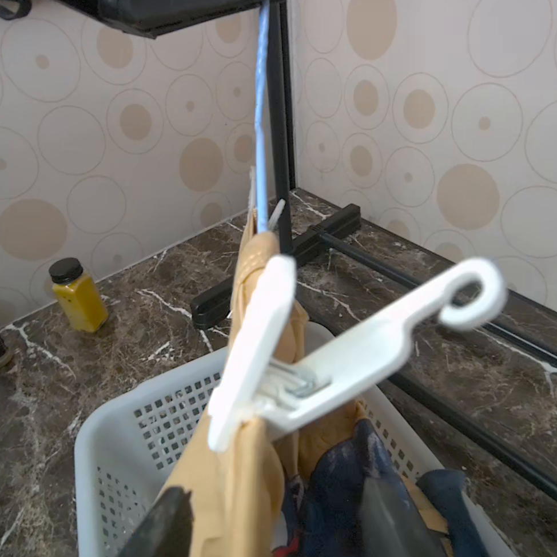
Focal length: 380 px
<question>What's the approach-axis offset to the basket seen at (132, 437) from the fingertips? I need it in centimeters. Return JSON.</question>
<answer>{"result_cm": 21.1}</answer>
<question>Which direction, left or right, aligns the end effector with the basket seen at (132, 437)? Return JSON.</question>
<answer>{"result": "left"}</answer>
